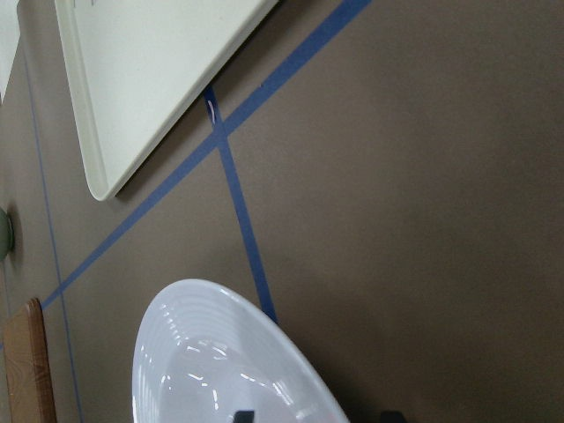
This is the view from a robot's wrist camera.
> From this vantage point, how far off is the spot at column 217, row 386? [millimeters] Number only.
225
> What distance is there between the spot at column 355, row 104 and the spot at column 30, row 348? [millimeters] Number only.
645
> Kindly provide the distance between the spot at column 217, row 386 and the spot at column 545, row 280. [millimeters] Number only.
172
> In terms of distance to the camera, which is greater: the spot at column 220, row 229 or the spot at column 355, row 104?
spot at column 220, row 229
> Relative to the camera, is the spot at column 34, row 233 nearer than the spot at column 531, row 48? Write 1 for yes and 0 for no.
0
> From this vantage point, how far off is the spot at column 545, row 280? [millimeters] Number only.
122
